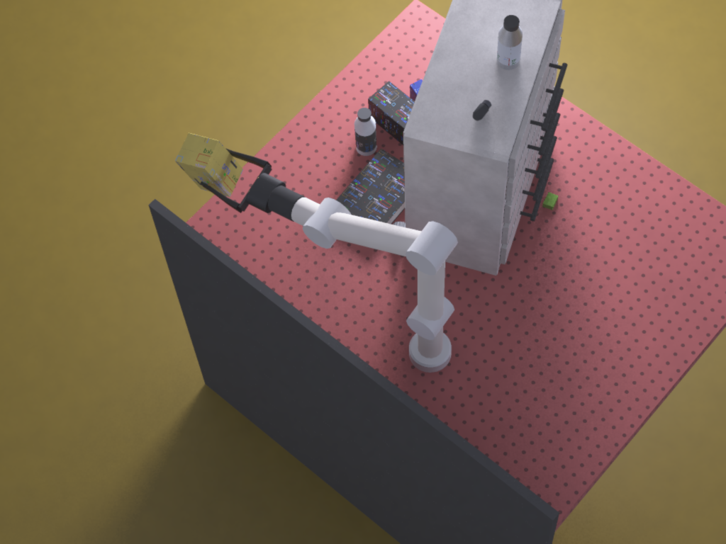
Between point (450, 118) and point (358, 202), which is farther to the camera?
point (358, 202)

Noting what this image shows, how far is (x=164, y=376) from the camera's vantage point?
163.99 inches

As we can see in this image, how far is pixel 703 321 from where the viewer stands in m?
3.310

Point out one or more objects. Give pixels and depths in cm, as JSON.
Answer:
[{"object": "bottle", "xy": [510, 43], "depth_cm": 297.8}, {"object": "plug", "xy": [481, 110], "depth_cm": 299.1}]

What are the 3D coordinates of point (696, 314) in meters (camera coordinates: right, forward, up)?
(0.707, 3.318, -0.089)

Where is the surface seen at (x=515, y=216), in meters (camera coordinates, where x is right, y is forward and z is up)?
(0.323, 3.307, 0.117)

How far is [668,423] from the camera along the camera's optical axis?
13.305 ft

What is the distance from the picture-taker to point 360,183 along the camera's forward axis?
11.347ft

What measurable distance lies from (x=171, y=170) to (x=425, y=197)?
1.455 metres

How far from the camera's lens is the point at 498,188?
120.12 inches

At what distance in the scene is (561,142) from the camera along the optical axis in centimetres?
352.5

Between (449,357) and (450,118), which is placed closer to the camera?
(450,118)

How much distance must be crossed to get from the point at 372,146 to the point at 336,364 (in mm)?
566

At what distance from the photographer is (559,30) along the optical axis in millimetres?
3127

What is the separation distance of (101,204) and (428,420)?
1681 mm

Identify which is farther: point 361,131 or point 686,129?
point 686,129

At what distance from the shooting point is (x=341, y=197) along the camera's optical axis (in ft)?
11.299

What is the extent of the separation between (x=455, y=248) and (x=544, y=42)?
0.496m
